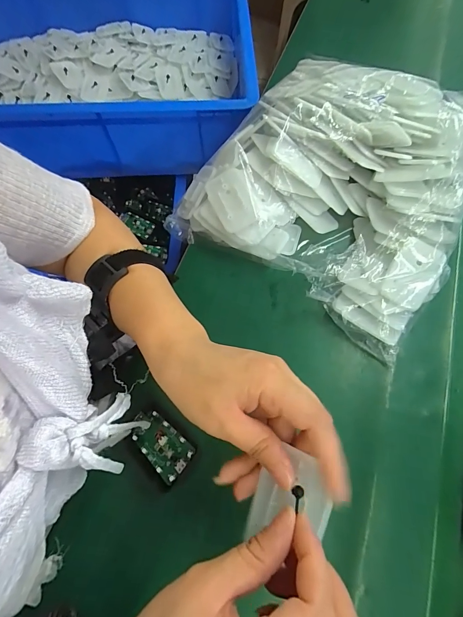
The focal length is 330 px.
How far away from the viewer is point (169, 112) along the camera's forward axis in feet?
1.443

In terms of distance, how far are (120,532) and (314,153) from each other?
416 mm

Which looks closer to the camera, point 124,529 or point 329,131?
point 124,529

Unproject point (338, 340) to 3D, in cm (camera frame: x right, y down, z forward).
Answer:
(11.0, 3.1, 33.3)

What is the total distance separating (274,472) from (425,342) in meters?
0.206

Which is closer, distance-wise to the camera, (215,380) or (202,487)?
(215,380)

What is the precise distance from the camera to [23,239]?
24.2cm

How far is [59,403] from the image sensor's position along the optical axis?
7.67 inches

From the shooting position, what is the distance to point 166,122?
0.462 metres

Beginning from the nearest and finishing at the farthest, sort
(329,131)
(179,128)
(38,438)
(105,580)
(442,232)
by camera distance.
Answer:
1. (38,438)
2. (105,580)
3. (442,232)
4. (329,131)
5. (179,128)

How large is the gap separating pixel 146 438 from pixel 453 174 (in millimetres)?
394

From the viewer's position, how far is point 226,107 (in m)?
0.428

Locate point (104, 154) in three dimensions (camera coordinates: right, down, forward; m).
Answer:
(-0.208, -0.255, 0.520)

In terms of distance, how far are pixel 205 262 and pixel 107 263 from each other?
12.6 cm

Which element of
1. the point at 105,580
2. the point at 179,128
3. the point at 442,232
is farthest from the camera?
the point at 179,128

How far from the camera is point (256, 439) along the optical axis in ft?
0.675

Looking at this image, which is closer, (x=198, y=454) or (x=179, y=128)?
(x=198, y=454)

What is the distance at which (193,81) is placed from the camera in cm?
55.3

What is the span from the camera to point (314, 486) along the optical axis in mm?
203

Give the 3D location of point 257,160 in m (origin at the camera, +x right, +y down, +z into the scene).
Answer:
(0.031, -0.171, 0.360)

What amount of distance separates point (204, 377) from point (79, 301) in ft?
0.317

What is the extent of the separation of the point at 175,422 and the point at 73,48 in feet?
2.261

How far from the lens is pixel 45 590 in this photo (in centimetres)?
27.7
